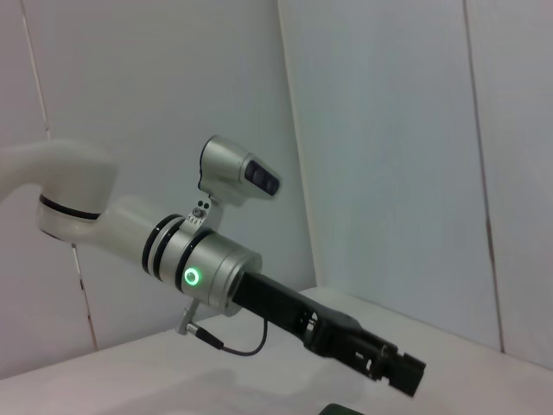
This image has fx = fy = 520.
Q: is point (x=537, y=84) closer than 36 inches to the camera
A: yes
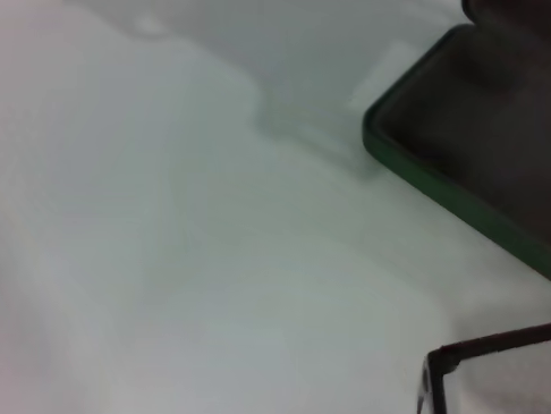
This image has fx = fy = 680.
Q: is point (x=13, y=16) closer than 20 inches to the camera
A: yes
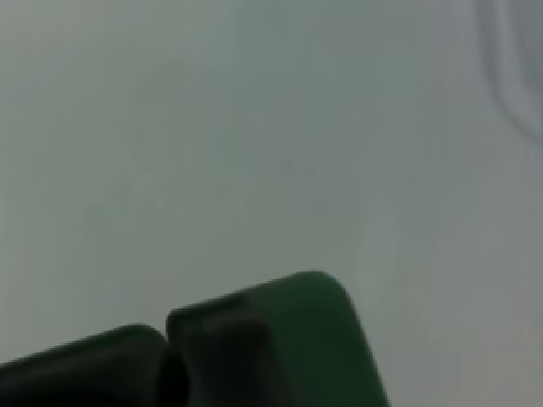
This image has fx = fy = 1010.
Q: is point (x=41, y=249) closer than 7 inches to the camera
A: no
